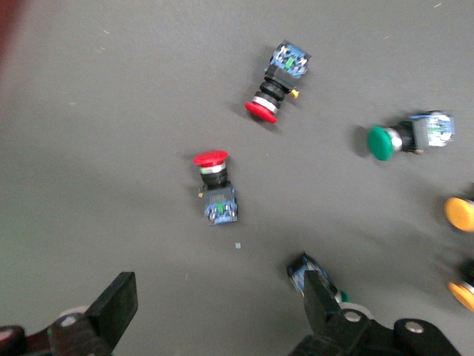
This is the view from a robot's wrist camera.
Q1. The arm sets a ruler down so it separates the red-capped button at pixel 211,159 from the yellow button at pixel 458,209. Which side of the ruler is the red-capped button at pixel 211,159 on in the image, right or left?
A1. left

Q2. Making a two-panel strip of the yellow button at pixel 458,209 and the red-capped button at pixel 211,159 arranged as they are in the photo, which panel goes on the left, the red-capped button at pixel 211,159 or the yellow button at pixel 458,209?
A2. the red-capped button

